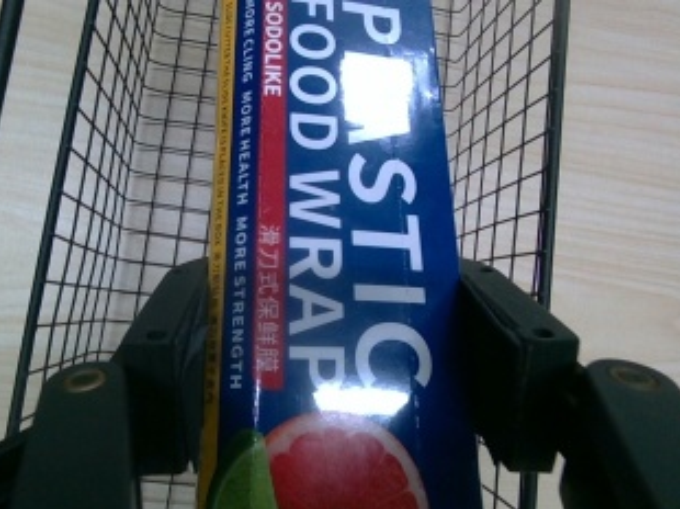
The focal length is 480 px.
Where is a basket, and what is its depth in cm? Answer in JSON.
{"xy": [126, 224], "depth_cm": 21.0}
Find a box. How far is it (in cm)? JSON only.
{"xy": [338, 444], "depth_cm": 7.7}
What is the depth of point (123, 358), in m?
0.071
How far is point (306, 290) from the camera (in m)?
0.085
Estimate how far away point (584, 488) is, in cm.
6.7
